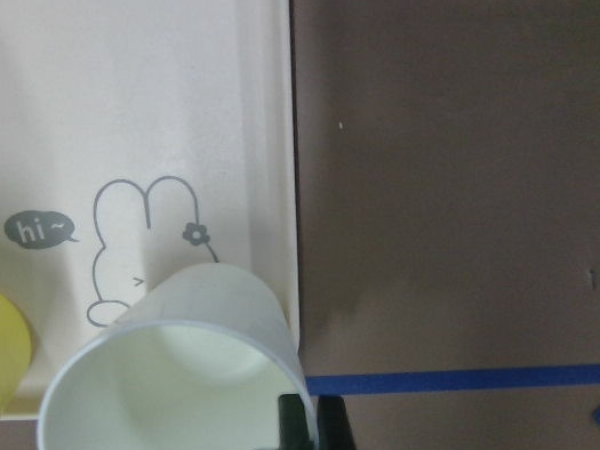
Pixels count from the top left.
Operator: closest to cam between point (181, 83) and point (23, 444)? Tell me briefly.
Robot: Of point (181, 83) and point (23, 444), the camera is closer to point (181, 83).
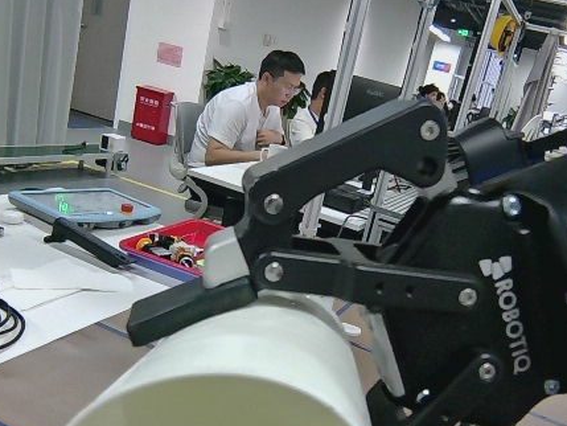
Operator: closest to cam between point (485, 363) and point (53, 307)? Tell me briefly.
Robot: Of point (485, 363) and point (53, 307), the camera is closer to point (485, 363).
